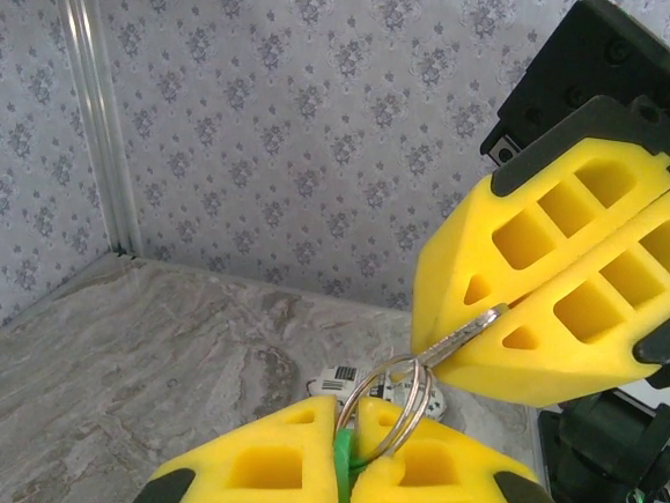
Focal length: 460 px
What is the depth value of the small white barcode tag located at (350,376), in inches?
about 21.3 in
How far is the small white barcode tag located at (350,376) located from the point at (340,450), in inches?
about 19.2 in
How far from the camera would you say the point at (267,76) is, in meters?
about 0.672 m
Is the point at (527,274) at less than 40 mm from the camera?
no
